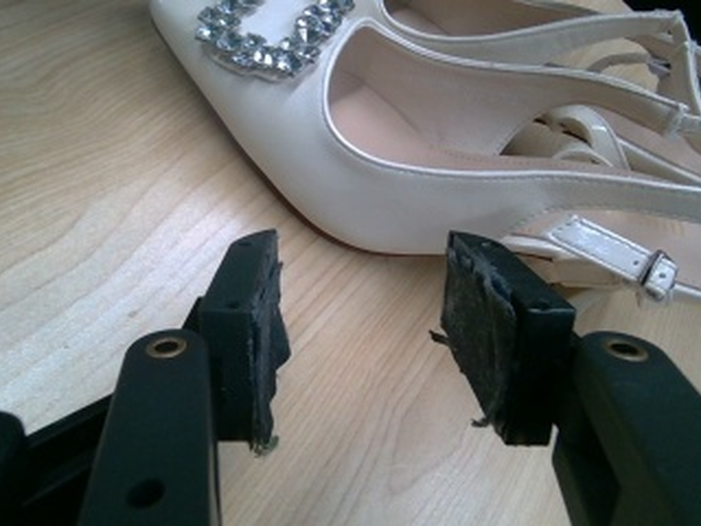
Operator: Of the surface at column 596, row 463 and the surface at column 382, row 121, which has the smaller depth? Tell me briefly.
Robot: Pretty sure it's the surface at column 596, row 463.
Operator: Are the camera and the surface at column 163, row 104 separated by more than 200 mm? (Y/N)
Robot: N.
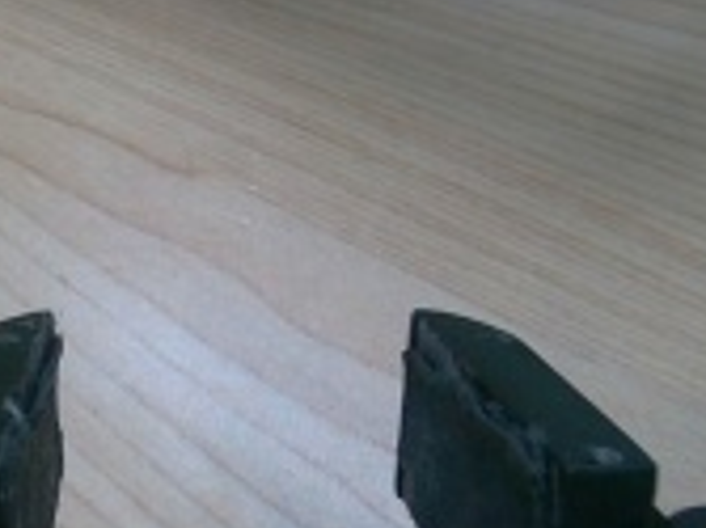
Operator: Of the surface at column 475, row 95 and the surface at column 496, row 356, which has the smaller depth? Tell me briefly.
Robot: Pretty sure it's the surface at column 496, row 356.
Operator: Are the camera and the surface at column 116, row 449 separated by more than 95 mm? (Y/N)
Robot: Y.
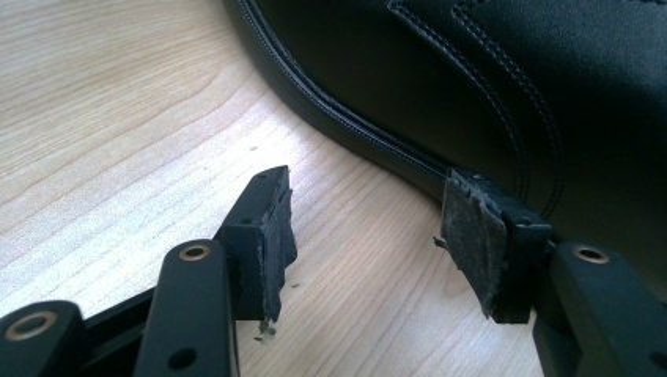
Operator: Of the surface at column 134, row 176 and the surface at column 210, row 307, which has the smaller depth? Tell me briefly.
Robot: Pretty sure it's the surface at column 210, row 307.
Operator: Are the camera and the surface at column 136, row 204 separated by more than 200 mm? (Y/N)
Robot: N.
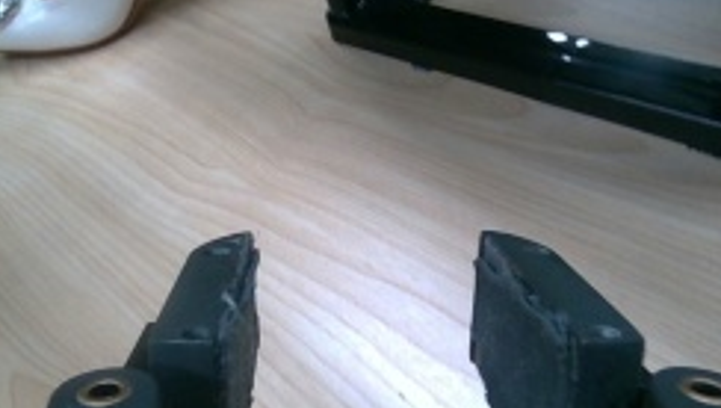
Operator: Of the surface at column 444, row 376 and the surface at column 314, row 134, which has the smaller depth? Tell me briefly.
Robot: Pretty sure it's the surface at column 444, row 376.
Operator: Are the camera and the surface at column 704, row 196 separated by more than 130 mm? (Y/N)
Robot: Y.
